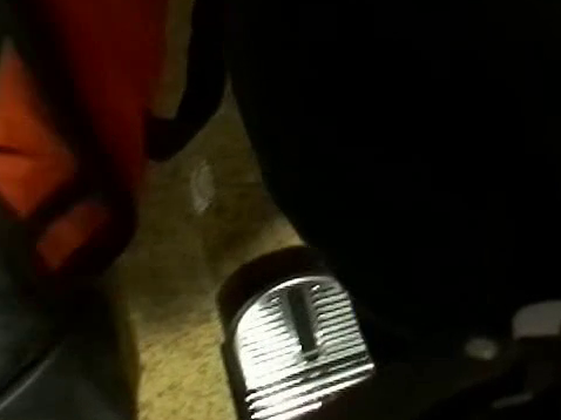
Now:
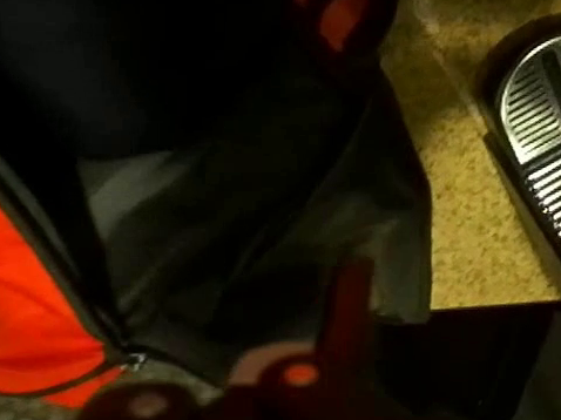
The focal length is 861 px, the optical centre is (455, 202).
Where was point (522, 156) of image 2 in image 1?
[251, 373]
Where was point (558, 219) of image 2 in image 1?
out of view
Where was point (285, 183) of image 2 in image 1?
out of view
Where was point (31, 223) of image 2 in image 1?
out of view
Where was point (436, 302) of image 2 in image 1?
out of view
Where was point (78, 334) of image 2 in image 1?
out of view
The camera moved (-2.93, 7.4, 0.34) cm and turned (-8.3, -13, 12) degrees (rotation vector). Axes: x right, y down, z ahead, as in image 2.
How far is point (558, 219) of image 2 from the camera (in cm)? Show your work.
Same point in image 1: out of view, so can't triangulate
Depth by eye ≈ 53.5 cm
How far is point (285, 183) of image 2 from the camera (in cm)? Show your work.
Same point in image 1: out of view, so can't triangulate
Depth by eye ≈ 43.1 cm
